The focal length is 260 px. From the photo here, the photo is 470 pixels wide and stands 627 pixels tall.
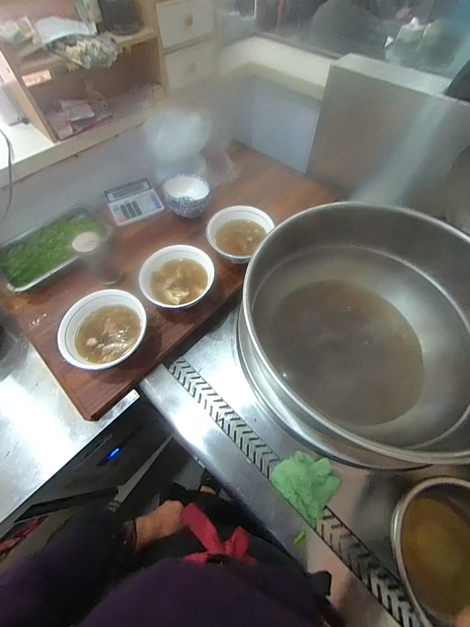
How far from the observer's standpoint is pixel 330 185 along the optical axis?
116.6 centimetres

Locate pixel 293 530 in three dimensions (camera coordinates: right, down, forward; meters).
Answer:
(0.109, 0.403, 0.521)

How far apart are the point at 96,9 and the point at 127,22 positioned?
73mm

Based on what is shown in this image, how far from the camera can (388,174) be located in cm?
104.8

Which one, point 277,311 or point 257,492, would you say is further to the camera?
point 277,311

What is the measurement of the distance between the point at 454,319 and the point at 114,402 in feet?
2.84

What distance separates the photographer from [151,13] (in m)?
0.63

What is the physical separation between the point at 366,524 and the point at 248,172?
103.9 cm

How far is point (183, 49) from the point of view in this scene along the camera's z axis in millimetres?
735

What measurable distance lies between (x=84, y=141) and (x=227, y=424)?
0.86 m

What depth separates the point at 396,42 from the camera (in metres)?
1.67

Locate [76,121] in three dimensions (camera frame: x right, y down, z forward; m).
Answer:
(-0.428, -0.519, 0.676)

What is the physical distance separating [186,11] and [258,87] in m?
0.33

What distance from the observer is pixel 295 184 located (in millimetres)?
889

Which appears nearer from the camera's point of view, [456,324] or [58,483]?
[58,483]

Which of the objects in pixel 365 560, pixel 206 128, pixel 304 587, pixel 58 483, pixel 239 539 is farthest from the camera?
pixel 206 128

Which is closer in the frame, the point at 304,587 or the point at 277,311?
the point at 304,587

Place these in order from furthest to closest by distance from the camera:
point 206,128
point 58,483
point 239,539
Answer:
point 206,128 > point 58,483 > point 239,539

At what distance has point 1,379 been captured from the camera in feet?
2.15

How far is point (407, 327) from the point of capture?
2.597 ft

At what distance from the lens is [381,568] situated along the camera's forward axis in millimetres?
523

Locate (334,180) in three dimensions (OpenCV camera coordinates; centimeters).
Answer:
(44.5, -60.0, 115.2)

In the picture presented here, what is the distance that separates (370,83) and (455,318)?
0.88 meters
